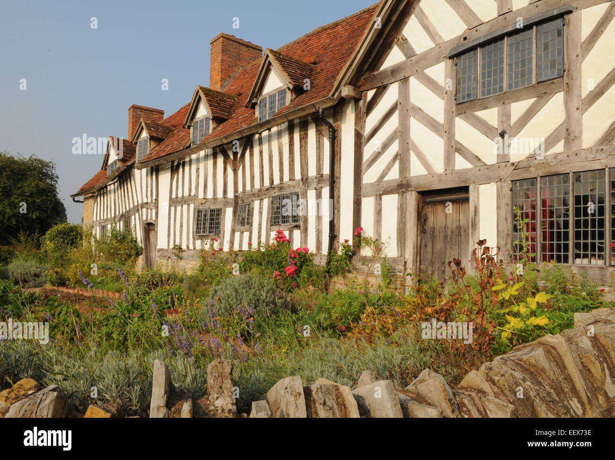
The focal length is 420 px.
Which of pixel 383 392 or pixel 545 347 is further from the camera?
pixel 545 347

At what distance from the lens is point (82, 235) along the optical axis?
858 inches

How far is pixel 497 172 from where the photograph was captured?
6.74m

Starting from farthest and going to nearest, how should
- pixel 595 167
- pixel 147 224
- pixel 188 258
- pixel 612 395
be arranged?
pixel 147 224 > pixel 188 258 > pixel 595 167 > pixel 612 395

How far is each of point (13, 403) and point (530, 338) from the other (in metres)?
3.89

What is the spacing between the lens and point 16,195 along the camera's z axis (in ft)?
83.5

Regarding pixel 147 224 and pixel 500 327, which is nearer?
pixel 500 327

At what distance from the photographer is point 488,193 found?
6875mm

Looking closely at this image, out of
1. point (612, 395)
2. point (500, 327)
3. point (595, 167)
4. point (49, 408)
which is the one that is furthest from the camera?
point (595, 167)

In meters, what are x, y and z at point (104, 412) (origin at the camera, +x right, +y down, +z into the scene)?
(-1.01, 0.90, 2.09)

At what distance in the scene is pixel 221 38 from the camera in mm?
16094

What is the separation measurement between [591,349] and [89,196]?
27656 mm

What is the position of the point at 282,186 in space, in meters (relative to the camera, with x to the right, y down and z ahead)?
(-0.63, -1.10, 10.78)

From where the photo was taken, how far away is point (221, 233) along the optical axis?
42.5ft

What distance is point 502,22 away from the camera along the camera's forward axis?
683 cm

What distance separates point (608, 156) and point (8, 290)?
9430 mm

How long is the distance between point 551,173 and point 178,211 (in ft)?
40.1

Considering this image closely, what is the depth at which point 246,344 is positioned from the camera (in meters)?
5.44

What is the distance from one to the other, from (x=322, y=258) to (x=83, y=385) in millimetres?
7100

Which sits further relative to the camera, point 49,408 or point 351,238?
point 351,238

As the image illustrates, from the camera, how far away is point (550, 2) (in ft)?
20.4

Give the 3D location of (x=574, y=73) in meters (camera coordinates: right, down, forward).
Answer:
(3.76, -2.20, 5.95)
